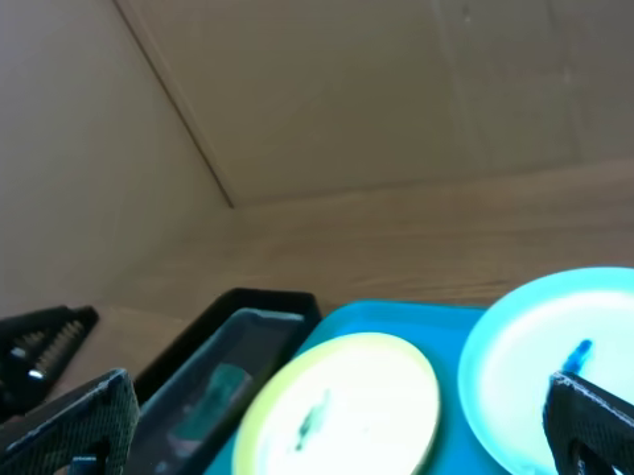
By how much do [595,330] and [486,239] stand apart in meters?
0.203

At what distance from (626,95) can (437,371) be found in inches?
16.22

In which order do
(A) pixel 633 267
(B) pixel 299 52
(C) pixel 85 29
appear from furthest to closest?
(C) pixel 85 29 → (B) pixel 299 52 → (A) pixel 633 267

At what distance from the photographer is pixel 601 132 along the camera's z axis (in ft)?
1.743

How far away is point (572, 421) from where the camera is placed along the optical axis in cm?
8.1

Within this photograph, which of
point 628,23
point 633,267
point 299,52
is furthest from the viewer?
point 299,52

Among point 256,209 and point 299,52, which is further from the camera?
point 256,209

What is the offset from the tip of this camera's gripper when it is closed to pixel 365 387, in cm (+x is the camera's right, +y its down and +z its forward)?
(4.0, 10.3, 29.8)

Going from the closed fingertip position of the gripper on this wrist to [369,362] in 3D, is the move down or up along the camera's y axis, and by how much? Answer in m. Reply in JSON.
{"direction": "down", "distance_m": 0.086}

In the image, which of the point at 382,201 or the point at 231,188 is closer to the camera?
the point at 382,201

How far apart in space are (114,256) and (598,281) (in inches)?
37.08

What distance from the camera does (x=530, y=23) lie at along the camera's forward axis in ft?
1.679

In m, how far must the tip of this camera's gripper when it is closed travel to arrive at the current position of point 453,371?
0.305

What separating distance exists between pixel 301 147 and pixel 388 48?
11.55 inches

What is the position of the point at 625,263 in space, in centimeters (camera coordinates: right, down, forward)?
(28.5, 2.4, 38.0)

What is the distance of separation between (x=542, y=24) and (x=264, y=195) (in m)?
0.695

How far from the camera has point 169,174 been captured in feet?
3.573

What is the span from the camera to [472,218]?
569 mm

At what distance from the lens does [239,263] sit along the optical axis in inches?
31.24

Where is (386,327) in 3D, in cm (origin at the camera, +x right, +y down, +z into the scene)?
(7.5, 9.7, 45.7)

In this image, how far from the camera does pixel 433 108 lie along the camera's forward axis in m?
0.654

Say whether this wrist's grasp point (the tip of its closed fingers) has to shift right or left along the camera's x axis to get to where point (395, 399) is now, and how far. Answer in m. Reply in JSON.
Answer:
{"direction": "right", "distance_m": 0.063}

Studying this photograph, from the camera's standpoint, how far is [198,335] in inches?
22.85

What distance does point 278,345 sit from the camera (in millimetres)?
508

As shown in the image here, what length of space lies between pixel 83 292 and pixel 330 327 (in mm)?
682

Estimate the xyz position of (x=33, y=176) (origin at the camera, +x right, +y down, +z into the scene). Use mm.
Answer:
(-563, -122, 875)

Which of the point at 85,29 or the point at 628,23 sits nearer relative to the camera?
the point at 628,23
